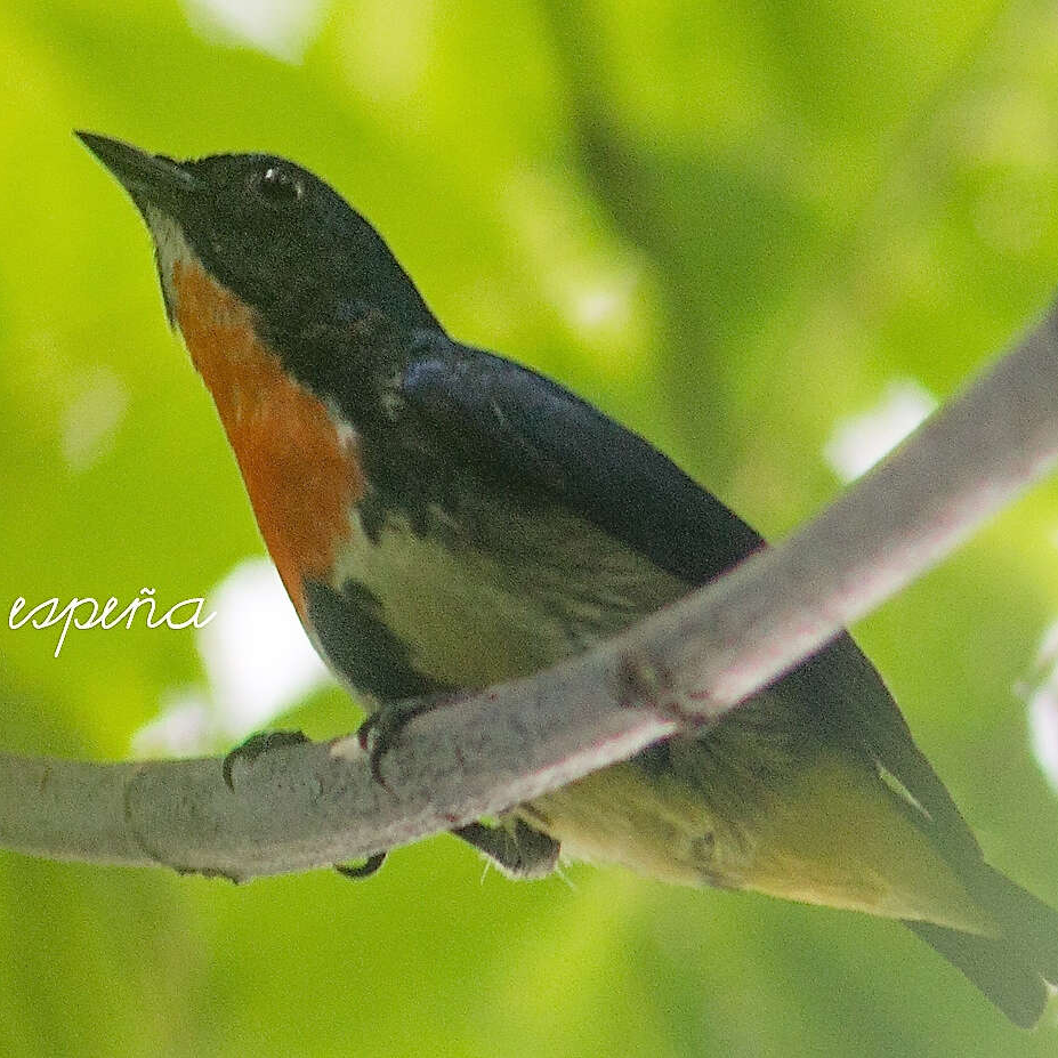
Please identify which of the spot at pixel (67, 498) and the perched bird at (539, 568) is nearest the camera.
perched bird at (539, 568)
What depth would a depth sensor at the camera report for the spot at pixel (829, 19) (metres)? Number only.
0.172
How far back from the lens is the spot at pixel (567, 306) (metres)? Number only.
0.180
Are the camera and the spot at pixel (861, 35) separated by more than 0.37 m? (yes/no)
no
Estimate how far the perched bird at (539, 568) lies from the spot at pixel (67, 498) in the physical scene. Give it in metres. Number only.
0.046
